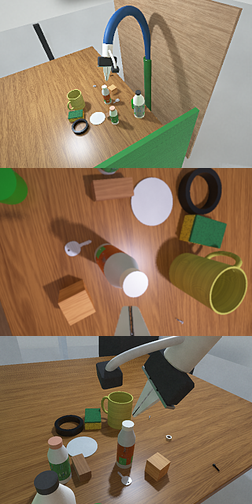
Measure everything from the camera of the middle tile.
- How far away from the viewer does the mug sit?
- 272 millimetres.
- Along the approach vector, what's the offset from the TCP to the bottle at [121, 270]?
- 61 millimetres.
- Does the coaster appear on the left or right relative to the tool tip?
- Right.
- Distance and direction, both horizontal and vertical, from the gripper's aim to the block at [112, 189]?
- 21 millimetres left and 61 millimetres up.
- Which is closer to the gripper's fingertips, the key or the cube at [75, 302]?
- The cube.
